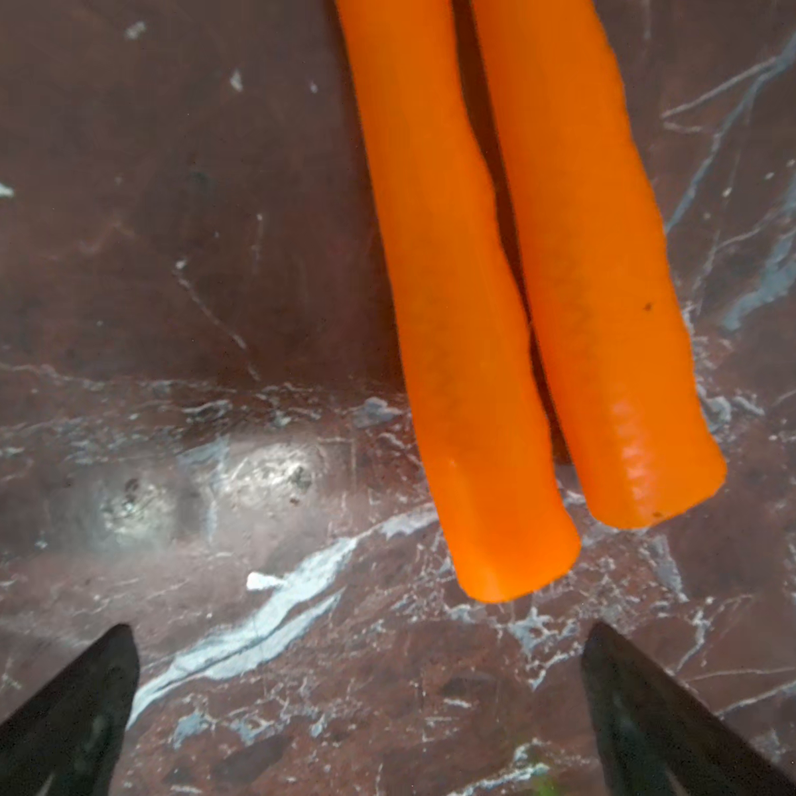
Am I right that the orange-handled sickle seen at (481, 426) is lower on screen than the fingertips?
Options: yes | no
no
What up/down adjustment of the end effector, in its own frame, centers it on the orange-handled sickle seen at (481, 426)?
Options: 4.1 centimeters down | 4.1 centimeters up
4.1 centimeters up
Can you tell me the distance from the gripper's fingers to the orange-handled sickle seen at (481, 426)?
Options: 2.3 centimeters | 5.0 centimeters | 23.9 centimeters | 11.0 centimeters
5.0 centimeters
